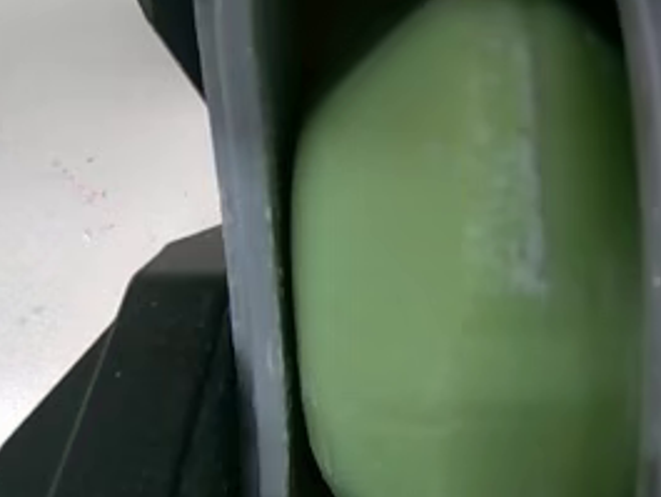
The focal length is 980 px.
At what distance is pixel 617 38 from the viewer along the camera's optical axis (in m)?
0.057

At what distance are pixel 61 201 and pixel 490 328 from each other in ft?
0.336

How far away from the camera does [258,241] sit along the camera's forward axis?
0.207ft

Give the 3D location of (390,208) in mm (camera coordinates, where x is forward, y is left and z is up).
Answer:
(58, -4, 2)

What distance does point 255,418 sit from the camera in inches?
2.66

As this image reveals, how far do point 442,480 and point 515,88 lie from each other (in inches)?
0.93

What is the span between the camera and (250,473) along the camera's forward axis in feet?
0.228

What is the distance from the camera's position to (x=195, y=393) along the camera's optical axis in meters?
0.063

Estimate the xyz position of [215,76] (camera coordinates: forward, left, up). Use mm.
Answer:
(60, 7, 11)

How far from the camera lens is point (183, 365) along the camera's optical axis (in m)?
0.065

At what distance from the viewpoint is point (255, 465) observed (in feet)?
0.226

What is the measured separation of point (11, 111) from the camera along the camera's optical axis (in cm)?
14.2

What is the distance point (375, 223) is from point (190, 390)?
0.016 m

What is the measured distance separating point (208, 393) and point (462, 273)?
1.9 centimetres

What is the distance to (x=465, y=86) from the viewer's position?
56mm

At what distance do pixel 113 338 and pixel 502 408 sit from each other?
0.027 m

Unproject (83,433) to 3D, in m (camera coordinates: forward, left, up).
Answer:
(0.063, 0.015, -0.011)
